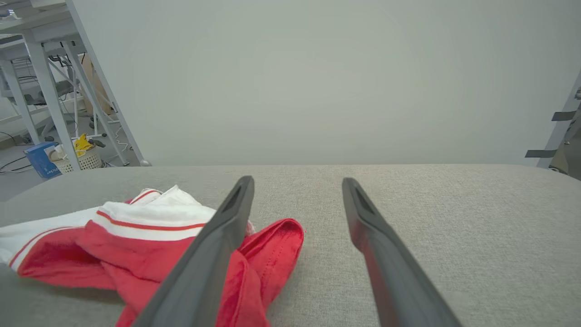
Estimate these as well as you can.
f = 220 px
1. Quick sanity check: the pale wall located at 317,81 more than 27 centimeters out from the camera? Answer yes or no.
yes
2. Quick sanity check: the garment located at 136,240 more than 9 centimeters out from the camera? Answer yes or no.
yes
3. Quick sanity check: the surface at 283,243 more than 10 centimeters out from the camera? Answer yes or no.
yes
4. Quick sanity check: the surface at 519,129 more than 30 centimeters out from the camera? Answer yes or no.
yes
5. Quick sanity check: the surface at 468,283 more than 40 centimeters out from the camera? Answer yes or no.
no
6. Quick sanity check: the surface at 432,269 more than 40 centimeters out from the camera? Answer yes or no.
no
